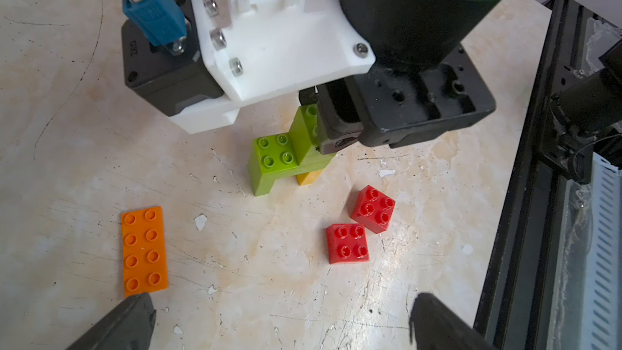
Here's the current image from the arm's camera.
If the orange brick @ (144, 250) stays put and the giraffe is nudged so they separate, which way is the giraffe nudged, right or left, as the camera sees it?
right
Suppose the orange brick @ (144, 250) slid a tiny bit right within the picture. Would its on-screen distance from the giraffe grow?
no
